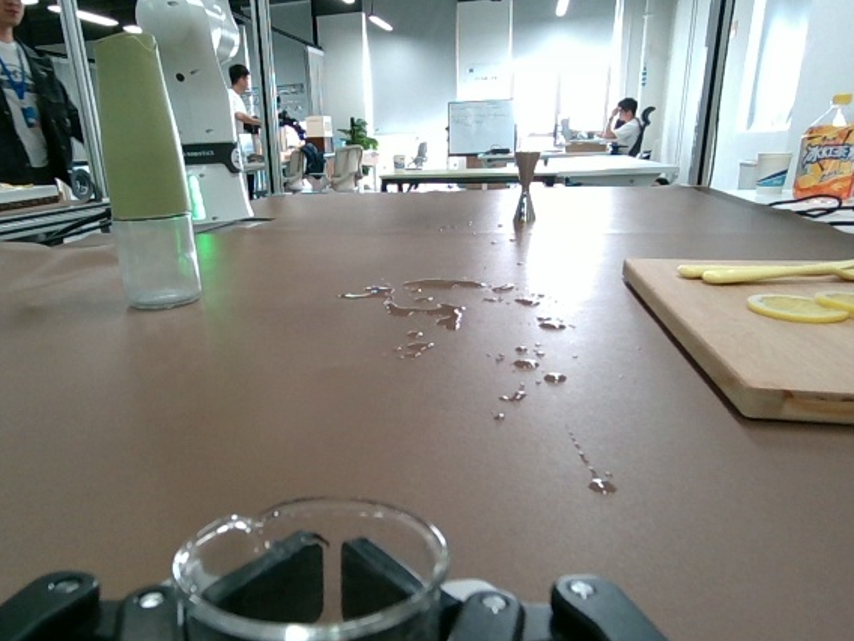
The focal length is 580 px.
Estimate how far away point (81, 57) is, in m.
1.78
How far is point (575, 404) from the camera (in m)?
0.32
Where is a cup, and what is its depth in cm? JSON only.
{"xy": [310, 598], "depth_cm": 15.2}
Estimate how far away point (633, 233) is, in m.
0.83
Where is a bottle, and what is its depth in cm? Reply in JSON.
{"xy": [826, 163], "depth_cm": 112.0}
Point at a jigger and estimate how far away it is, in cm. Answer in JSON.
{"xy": [525, 214], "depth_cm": 101.9}
